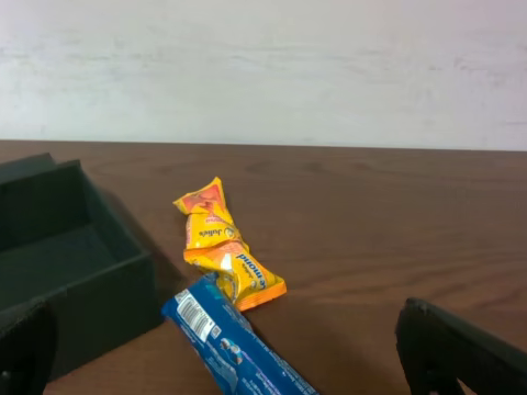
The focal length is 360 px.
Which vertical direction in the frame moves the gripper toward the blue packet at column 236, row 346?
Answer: down
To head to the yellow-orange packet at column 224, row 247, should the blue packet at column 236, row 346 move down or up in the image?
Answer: up
